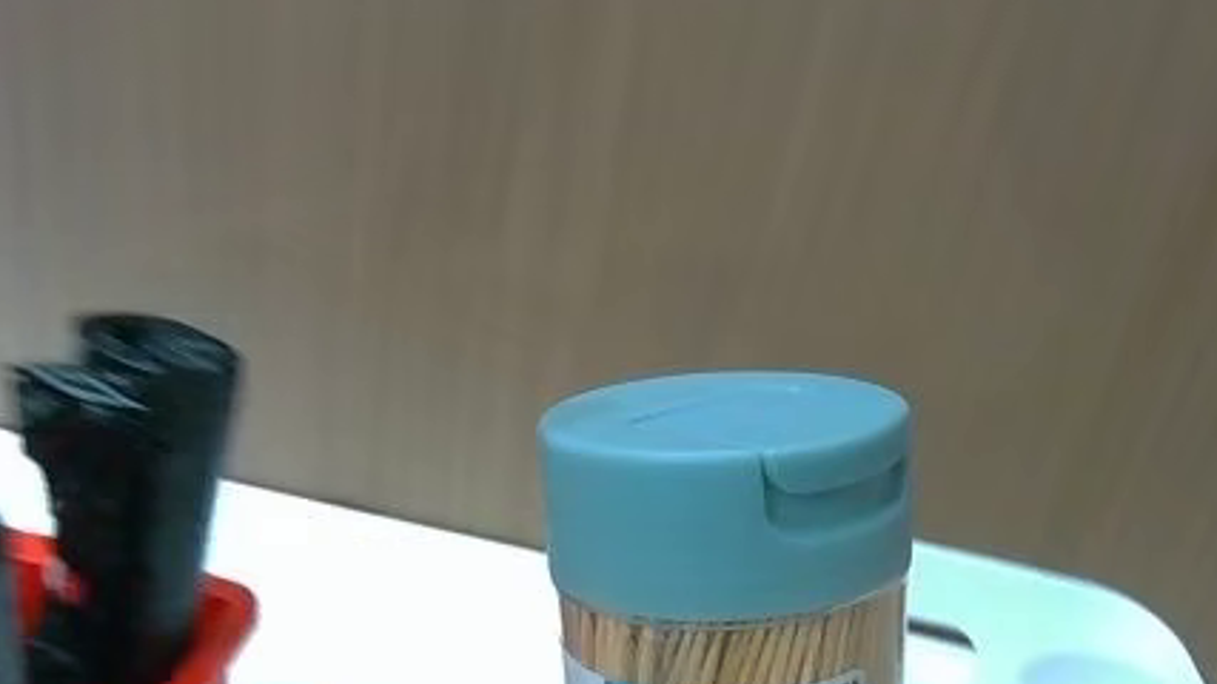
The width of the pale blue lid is 4.0 centimeters.
